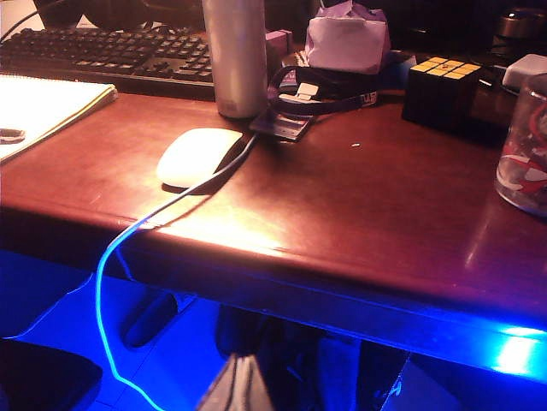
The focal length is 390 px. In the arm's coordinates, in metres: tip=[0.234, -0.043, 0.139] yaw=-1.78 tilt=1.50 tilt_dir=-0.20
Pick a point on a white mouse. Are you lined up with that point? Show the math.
White mouse: pixel (198, 157)
Where the gripper would land if it went straight down: below the image
Error right in the image ≈ -0.078 m
Error up in the image ≈ 0.280 m
Image right, in the arm's axes = (cos(yaw), sin(yaw)) = (cos(-1.78), sin(-1.78)) = (-0.208, -0.978)
Image up, in the arm's axes = (-sin(yaw), cos(yaw)) = (0.978, -0.208)
Move = error right · image right + error up · image up = -0.078 · (-0.208, -0.978) + 0.280 · (0.978, -0.208) = (0.290, 0.018) m
Target = tip + move = (0.234, -0.043) + (0.290, 0.018) = (0.524, -0.025) m
Distance to move = √(0.290² + 0.018²) = 0.291 m
Lined up (within 0.02 m)? 0.291 ≥ 0.02, so no
